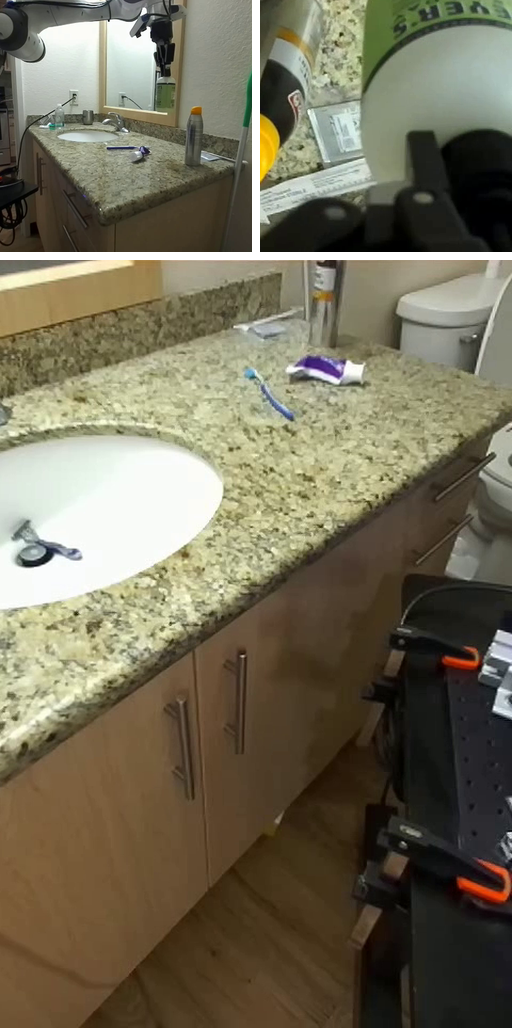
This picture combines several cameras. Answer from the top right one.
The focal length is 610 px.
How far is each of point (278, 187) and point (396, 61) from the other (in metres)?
0.372

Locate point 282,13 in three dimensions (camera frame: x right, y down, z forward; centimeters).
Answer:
(-7.0, -7.5, 40.3)

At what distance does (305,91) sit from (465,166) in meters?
0.212

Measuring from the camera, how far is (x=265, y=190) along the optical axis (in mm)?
532

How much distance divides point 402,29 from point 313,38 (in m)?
0.227

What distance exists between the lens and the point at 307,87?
0.358m

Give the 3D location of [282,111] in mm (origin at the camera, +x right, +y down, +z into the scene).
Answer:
(-55, -8, 319)

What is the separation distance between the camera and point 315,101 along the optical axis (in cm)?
49.8

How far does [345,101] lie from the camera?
0.497 meters

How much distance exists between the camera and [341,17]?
46.0cm

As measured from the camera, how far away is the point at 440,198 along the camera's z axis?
129mm

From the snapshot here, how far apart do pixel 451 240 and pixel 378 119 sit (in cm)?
8.1

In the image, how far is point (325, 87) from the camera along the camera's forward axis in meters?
0.491

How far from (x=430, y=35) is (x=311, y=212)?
8.0cm

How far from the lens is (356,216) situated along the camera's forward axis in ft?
0.395

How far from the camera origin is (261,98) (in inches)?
12.42

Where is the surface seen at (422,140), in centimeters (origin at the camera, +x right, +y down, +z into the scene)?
(1.0, 0.4, 16.0)
